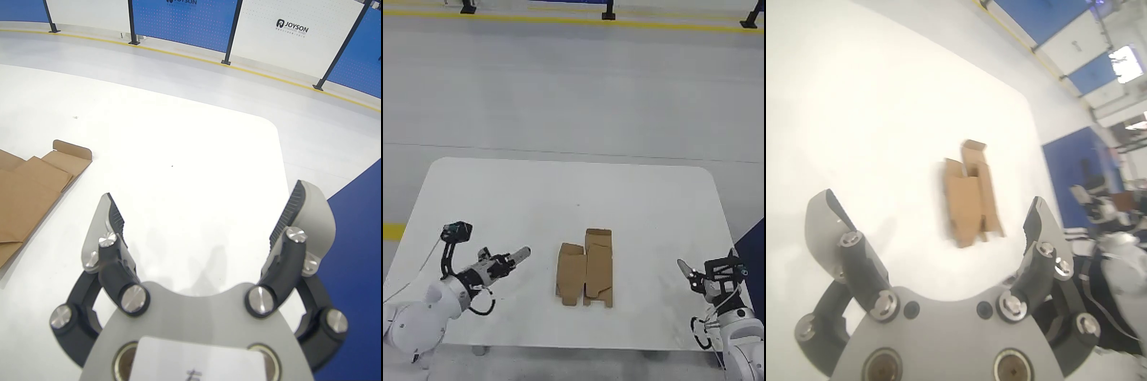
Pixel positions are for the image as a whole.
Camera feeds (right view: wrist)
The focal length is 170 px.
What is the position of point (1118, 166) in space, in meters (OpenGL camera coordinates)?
(0.991, 0.146, -1.028)

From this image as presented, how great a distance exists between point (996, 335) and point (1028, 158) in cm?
61.9

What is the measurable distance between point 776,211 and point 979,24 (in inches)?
118.44

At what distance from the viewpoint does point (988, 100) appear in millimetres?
516

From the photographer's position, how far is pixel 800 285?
17.5 cm

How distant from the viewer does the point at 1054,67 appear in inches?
141.53

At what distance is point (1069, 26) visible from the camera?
2760 millimetres

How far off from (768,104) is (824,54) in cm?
12.3

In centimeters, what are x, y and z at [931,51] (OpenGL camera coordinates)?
(-5.9, 33.8, -40.5)

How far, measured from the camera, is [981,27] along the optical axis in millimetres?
2169

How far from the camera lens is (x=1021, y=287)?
2.65 inches

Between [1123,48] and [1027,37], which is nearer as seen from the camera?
[1027,37]

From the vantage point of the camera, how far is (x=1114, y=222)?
39.1cm

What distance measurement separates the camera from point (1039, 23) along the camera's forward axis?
2.681 meters

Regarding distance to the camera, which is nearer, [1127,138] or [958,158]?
[958,158]

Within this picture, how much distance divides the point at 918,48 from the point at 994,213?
0.412m

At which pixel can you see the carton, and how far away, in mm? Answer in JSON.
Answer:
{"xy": [970, 202], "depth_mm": 334}

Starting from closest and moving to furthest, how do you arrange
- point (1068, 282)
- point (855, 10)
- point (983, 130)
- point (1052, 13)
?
point (1068, 282) < point (855, 10) < point (983, 130) < point (1052, 13)
